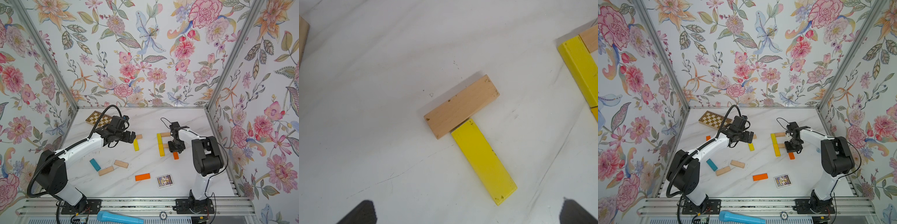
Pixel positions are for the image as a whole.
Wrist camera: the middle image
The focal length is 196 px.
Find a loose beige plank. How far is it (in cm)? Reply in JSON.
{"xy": [461, 107], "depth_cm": 22.5}
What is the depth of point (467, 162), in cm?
22.8
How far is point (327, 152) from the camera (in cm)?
21.3
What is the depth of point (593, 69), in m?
0.257
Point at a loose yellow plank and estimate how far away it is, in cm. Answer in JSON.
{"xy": [484, 161], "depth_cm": 21.7}
